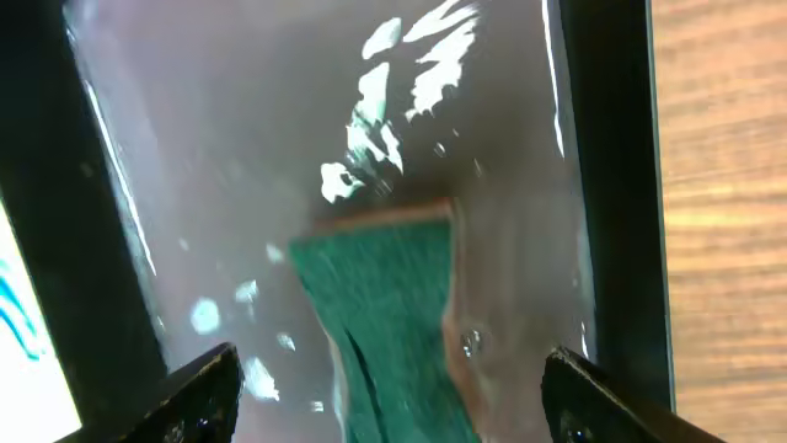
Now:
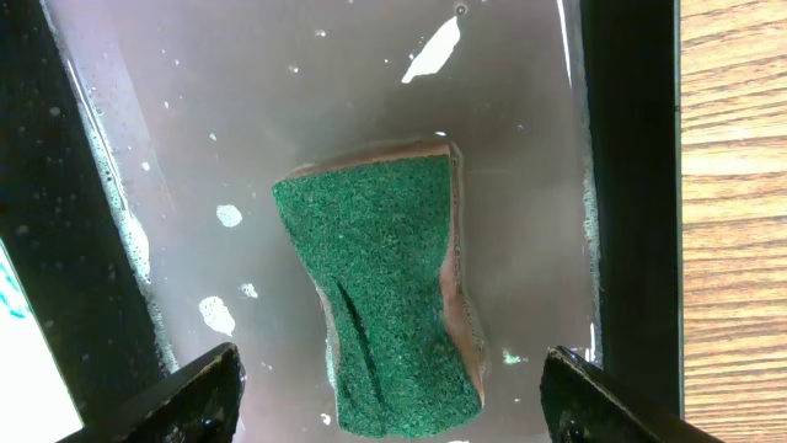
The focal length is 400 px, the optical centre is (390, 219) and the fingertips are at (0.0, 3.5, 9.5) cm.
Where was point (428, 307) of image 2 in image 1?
[431, 356]
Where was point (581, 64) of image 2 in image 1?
[570, 123]
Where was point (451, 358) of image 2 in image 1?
[455, 407]
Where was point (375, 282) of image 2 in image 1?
[382, 334]
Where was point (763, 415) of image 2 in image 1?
out of view
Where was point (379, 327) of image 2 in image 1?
[385, 377]
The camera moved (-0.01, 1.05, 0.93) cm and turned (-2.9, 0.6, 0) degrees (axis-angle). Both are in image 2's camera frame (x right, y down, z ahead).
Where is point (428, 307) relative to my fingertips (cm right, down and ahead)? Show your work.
Same point in image 1: (431, 356)
Lens distortion: small
Without the rotation = (431, 356) rotated by (2.9, -0.6, 0) degrees = (426, 334)
Disparity in y = 334 - 307 = 27 px
Pixels from centre = 334 - 219 = 115 px
Depth = (focal length · move down - pixels from centre · move ahead) / disparity = (400 · 1.05 - 115 · 0.93) / 27 = (420 - 106.95) / 27 = 313.05 / 27 = 11.6 cm
Right of the camera = (x - centre x) · depth / focal length = (428 - 390) · 11.6 / 400 = 1.1 cm
Down from the camera = (y - centre y) · depth / focal length = (307 - 219) · 11.6 / 400 = 2.6 cm
From the fingertips = (right, down, depth) - fingertips = (1.1, 2.6, 11.6) - (0.0, 3.5, 9.5) = (1.1, -0.9, 2.1) cm
Between the fingers? no
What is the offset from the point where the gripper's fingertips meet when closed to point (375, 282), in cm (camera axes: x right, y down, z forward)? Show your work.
Same point in image 1: (382, 334)
Lens distortion: small
Without the rotation = (382, 334) rotated by (2.9, -0.6, 0) degrees = (378, 312)
Disparity in y = 312 - 282 = 30 px
Pixels from centre = 312 - 219 = 93 px
Depth = (focal length · move down - pixels from centre · move ahead) / disparity = (400 · 1.05 - 93 · 0.93) / 30 = (420 - 86.49) / 30 = 333.51 / 30 = 11.1 cm
Right of the camera = (x - centre x) · depth / focal length = (375 - 390) · 11.1 / 400 = -0.4 cm
Down from the camera = (y - centre y) · depth / focal length = (282 - 219) · 11.1 / 400 = 1.7 cm
From the fingertips = (right, down, depth) - fingertips = (-0.4, 1.7, 11.1) - (0.0, 3.5, 9.5) = (-0.4, -1.8, 1.6) cm
Between the fingers? no
